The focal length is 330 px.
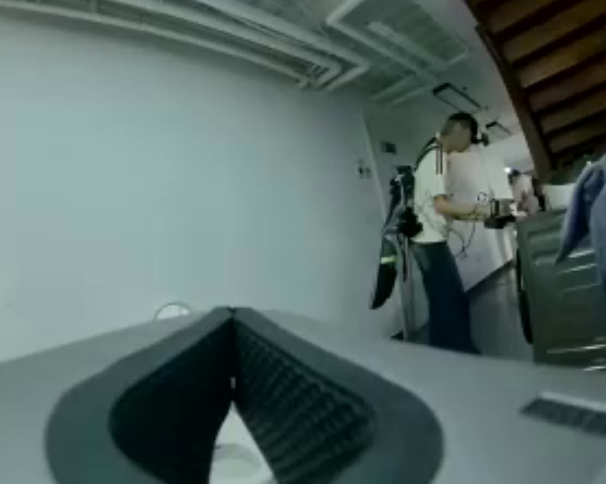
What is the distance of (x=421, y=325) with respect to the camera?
3212 mm

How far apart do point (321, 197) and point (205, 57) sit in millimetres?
1304

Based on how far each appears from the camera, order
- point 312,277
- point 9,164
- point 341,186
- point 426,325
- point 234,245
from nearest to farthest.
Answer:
1. point 9,164
2. point 234,245
3. point 312,277
4. point 341,186
5. point 426,325

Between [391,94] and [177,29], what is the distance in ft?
8.098

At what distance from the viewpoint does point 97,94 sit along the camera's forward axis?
52.24 inches

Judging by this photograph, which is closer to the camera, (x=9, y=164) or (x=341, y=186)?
(x=9, y=164)

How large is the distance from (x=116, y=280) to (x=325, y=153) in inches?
72.11

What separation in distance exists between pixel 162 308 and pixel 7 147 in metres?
1.031

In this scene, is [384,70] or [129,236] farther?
[384,70]

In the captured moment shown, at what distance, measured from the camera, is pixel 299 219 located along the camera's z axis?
2.254 meters

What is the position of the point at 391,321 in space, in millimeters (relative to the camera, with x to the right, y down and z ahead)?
(732, 667, 2872)

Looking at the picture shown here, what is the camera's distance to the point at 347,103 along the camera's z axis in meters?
2.964

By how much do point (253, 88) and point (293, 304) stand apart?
1484 mm

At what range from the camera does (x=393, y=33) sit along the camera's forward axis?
210.7 cm

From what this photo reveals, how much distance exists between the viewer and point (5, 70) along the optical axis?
0.980 m

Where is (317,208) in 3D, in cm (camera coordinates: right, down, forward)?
(10.5, -23.8, 240.7)

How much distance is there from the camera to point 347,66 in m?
2.439

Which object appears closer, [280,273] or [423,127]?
[280,273]

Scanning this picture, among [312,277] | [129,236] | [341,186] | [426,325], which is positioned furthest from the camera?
[426,325]

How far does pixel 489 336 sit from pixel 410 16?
2.899m

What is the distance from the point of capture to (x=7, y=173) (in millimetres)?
1025

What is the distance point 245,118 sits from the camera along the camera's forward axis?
2.034 meters

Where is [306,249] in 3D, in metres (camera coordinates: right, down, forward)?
(0.022, 0.052, 2.262)
